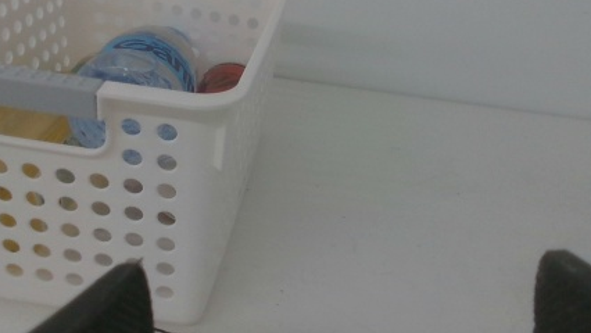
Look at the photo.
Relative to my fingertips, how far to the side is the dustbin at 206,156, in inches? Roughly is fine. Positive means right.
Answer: -2
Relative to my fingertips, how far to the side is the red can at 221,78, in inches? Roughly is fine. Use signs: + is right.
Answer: -3
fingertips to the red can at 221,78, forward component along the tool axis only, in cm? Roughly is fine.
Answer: 37
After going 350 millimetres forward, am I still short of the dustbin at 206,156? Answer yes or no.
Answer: no
